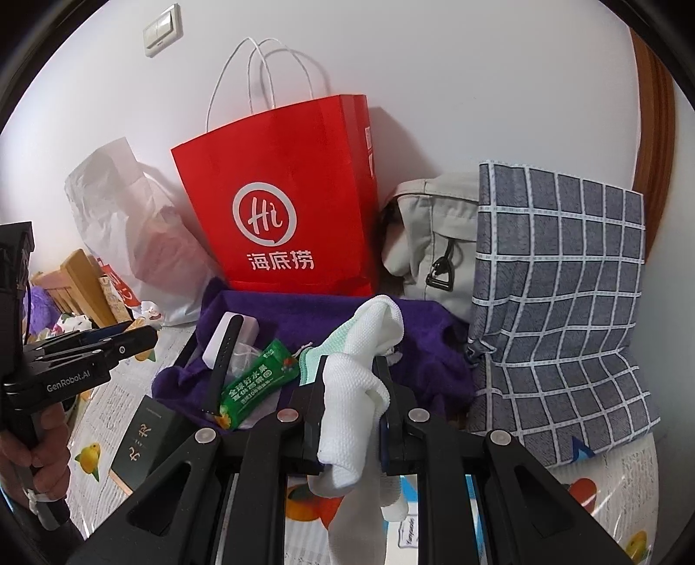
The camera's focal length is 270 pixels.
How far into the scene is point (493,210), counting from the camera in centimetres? 20.0cm.
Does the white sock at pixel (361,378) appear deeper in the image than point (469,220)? No.
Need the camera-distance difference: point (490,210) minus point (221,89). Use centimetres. -7.7cm.
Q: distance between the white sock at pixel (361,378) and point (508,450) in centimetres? 5.4cm.
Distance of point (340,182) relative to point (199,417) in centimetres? 29.8cm.
